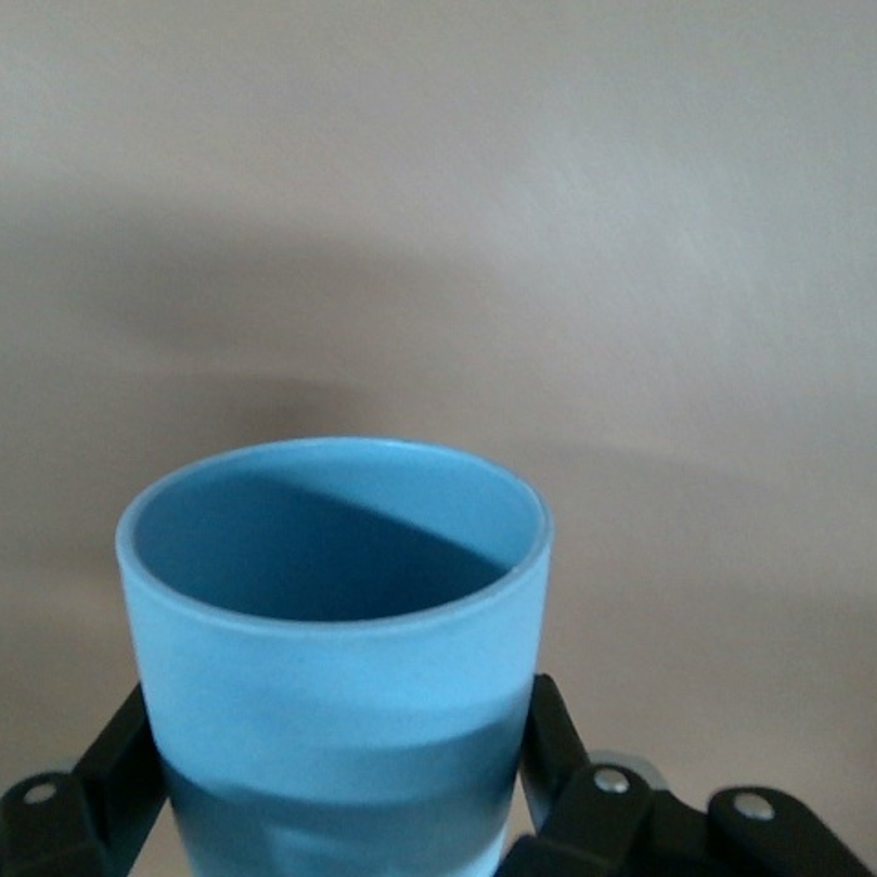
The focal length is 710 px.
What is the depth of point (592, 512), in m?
0.239
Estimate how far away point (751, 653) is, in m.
0.251
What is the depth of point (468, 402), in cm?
23.1
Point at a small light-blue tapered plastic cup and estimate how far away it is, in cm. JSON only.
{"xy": [335, 594], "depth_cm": 17.0}
